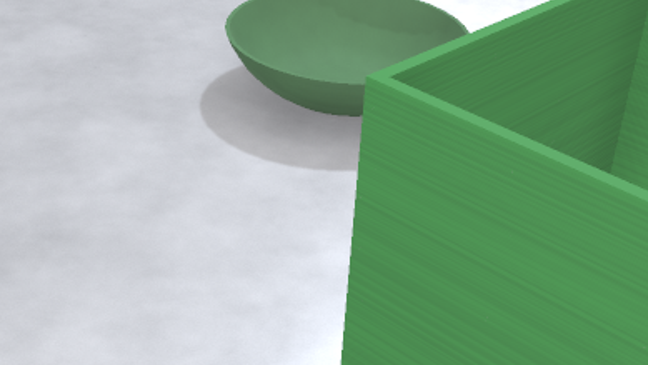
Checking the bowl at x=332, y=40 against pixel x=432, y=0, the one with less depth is the bowl at x=332, y=40.
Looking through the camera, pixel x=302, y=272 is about 56.6 cm away.
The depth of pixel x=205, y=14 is 85.7 cm.
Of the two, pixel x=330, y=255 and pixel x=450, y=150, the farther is pixel x=330, y=255.
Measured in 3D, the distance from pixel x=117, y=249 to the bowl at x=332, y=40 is 28.4 cm.
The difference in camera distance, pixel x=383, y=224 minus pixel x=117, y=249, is -18.1 cm.
